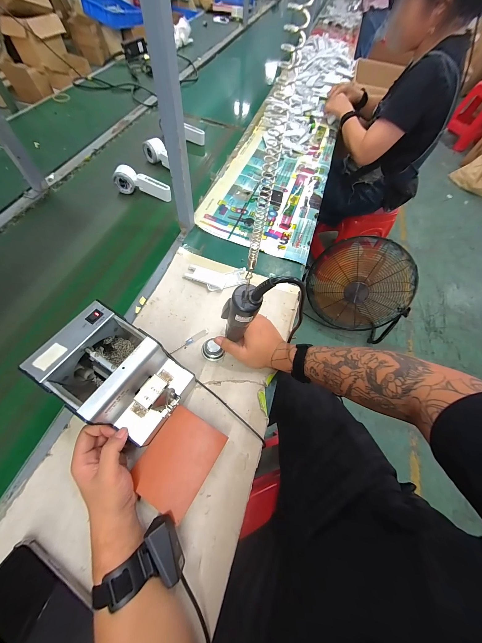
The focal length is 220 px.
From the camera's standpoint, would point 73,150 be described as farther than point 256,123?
No

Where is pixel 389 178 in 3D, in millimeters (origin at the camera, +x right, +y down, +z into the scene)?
(672, -648, 1018)

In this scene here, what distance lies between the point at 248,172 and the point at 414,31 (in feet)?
2.52

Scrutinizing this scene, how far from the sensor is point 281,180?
777 millimetres

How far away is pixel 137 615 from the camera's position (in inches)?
10.46

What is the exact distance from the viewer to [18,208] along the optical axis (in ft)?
2.00

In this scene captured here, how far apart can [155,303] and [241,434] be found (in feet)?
1.07

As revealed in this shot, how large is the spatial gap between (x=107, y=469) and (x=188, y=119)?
1.29 m

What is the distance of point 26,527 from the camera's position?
327 mm

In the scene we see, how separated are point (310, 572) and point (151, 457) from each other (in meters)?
0.29

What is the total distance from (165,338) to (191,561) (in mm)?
358

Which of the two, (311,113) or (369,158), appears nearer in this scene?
(369,158)

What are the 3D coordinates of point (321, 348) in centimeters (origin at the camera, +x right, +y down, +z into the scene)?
(13.6, 4.5, 38.2)

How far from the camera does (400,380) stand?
0.922 feet

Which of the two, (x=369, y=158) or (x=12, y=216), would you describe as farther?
(x=369, y=158)

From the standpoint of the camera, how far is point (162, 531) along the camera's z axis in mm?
298

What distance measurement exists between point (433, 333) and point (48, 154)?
7.330 feet

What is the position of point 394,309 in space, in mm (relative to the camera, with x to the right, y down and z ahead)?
(831, -64, 1218)

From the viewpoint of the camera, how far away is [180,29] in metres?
1.36

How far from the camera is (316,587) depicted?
31.6 centimetres

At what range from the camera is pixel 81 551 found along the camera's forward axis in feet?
1.06

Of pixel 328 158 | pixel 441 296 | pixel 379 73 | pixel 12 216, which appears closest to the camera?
pixel 12 216

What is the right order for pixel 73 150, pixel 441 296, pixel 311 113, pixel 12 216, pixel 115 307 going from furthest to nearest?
pixel 441 296 > pixel 311 113 > pixel 73 150 > pixel 12 216 > pixel 115 307
